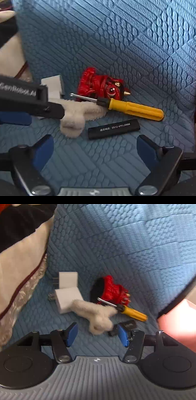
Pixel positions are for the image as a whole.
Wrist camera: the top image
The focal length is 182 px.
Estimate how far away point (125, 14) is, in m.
0.256
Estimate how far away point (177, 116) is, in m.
0.278
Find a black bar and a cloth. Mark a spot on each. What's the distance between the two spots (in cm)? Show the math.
Black bar: pixel (113, 128), depth ≈ 28.1 cm
Cloth: pixel (77, 114), depth ≈ 28.1 cm
Difference across the image ≈ 6.0 cm
Depth difference = 28.1 - 28.1 = 0.0 cm
Distance = √(difference across the image² + depth difference²) = √(6.0² + 0.0²) = 6.0 cm
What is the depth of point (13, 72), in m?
0.347
